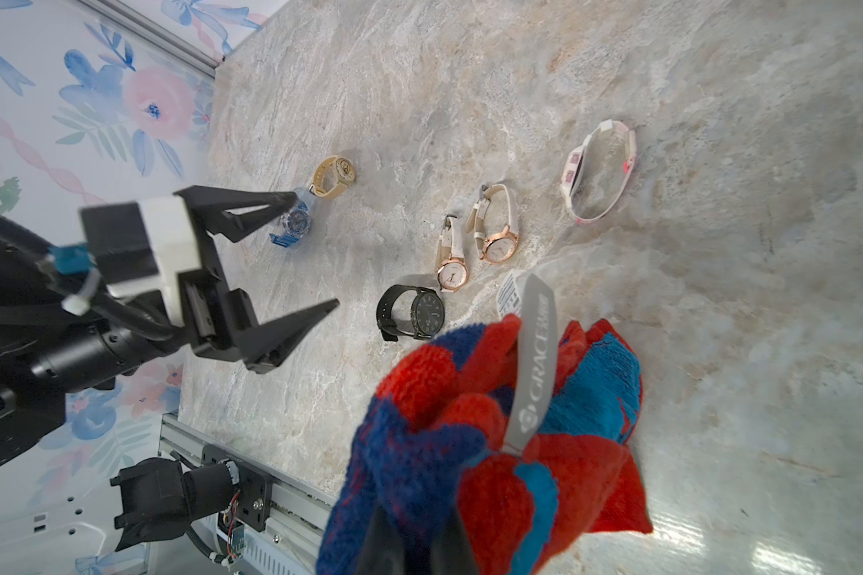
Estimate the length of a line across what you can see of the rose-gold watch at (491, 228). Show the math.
True size ≈ 7.2 cm
Edge pixels: (490, 185), (493, 263)
Size in the image = √((493 − 490)² + (263 − 185)²) = 78 px
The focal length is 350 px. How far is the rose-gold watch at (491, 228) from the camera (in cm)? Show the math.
Depth = focal length × true size / size in the image = 350 × 7.2 / 78 = 32.3 cm
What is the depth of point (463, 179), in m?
0.359
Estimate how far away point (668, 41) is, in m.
0.261
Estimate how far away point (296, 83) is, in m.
0.568
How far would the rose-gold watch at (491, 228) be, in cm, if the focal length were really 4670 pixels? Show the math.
Depth = focal length × true size / size in the image = 4670 × 7.2 / 78 = 431.1 cm
